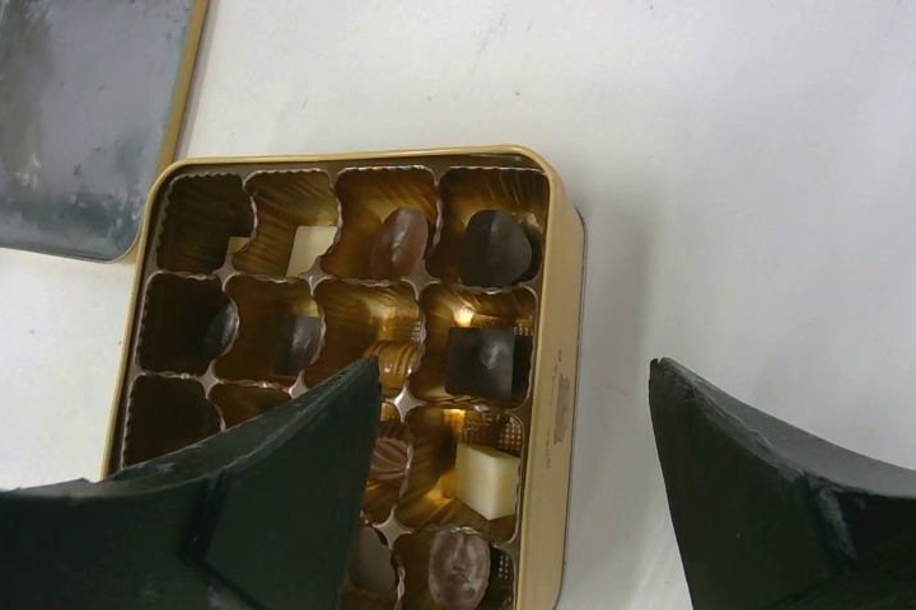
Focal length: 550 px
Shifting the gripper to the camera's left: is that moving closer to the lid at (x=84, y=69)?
yes
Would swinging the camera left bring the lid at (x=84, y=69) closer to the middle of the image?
yes
